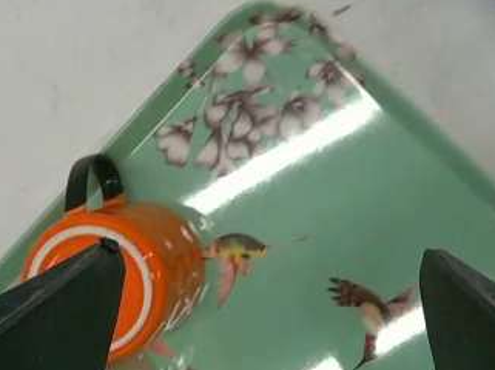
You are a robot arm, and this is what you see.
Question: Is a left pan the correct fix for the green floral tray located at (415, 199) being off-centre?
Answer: No

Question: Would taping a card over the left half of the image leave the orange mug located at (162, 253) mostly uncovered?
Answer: No

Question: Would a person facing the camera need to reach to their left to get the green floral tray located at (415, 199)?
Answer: Yes

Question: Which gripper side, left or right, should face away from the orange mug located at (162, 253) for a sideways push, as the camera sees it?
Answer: Right

